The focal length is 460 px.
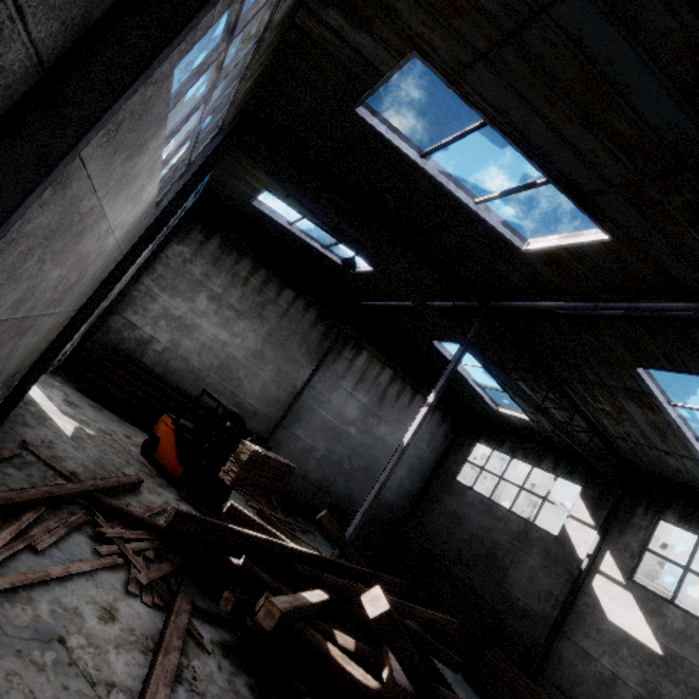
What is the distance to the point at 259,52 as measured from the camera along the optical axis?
578 cm

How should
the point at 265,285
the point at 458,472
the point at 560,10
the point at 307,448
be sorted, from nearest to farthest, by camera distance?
1. the point at 560,10
2. the point at 265,285
3. the point at 307,448
4. the point at 458,472

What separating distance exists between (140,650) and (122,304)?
13.1 meters

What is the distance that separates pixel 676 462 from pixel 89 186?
51.1 feet

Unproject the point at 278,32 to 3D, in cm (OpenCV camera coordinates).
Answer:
(-99, -436, 588)

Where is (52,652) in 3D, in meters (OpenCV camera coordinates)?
(-3.02, 3.03, 4.75)

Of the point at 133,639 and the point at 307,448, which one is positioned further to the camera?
the point at 307,448

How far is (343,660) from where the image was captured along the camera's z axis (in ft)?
22.3

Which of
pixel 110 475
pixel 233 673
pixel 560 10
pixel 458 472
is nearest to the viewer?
pixel 560 10

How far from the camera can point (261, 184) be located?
42.6 ft

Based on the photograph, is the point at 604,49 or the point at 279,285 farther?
the point at 279,285

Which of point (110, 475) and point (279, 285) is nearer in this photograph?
point (110, 475)

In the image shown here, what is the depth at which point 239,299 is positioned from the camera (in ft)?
59.0

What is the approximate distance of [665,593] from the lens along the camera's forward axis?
53.0m

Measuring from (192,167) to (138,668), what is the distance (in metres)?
7.67

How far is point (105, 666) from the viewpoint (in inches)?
200

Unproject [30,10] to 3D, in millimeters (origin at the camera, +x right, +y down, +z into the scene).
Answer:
(-1025, -1088, 1320)

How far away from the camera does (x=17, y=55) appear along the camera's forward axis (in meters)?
1.43

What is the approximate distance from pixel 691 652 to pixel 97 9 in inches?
662

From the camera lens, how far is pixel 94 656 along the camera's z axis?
16.7 ft

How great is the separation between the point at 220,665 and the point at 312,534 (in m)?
11.4

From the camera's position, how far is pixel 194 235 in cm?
1698

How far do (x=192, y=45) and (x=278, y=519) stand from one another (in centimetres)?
1537
